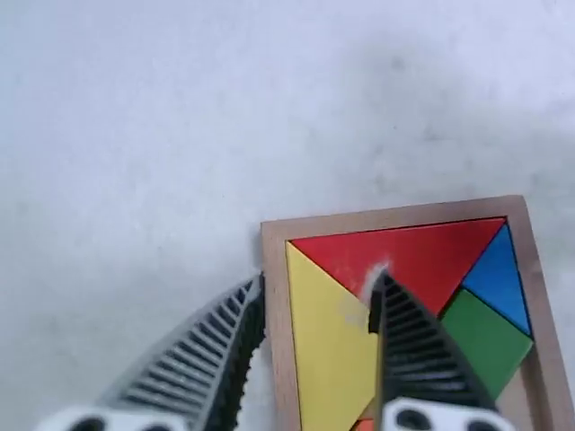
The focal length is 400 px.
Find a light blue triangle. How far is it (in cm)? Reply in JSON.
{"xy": [499, 275], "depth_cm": 17.1}
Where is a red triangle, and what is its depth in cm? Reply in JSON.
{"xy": [404, 256], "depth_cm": 17.3}
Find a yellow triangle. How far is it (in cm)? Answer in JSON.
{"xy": [329, 350], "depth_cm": 16.6}
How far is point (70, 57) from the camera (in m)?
0.208
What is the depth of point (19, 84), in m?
0.205
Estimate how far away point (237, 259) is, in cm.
18.3
